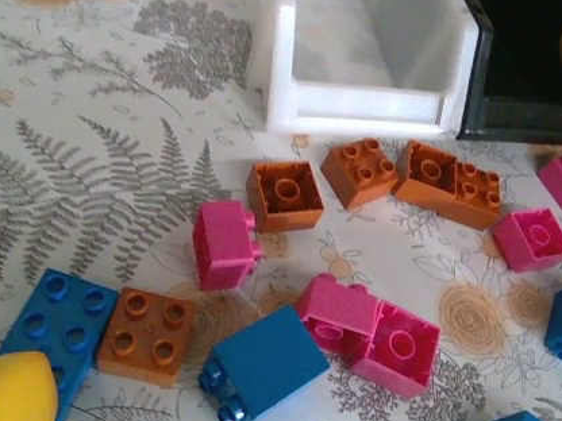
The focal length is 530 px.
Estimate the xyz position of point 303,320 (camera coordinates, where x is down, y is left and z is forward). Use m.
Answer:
(0.048, -0.010, 0.232)

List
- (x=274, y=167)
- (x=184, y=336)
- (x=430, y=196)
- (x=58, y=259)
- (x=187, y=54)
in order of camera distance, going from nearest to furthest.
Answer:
(x=184, y=336) < (x=58, y=259) < (x=274, y=167) < (x=430, y=196) < (x=187, y=54)

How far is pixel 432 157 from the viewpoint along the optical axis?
31.4 cm

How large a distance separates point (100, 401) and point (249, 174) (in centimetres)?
12.5

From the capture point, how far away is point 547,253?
0.30 m

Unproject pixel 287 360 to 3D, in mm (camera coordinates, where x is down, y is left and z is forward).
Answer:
(60, -3, 213)

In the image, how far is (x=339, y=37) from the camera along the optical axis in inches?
14.89

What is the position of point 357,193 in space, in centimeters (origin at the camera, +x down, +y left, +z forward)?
(-0.9, -4.2, 28.7)

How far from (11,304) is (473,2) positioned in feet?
0.97

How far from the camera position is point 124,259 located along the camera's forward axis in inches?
9.92

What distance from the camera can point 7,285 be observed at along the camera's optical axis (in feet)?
0.76

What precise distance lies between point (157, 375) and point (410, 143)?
189 mm

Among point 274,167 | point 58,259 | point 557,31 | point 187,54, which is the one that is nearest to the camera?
point 58,259

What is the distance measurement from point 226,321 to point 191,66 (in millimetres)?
165

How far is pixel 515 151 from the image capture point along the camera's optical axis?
0.37 meters

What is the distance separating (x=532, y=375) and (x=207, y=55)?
0.27 meters

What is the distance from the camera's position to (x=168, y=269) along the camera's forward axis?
25.5cm

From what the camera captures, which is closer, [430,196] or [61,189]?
[61,189]

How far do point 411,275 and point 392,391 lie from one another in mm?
65

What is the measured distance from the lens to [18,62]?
295 millimetres

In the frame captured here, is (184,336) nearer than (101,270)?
Yes

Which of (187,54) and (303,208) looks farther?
(187,54)

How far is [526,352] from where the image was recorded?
28.2 cm
